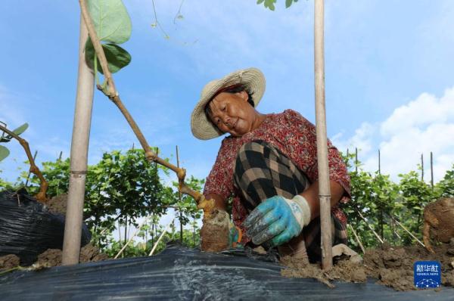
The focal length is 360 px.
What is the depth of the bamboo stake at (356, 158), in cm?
444.5
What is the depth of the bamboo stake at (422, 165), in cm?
494.1
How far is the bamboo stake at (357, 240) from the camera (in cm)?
386.5
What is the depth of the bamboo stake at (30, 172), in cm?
344.8
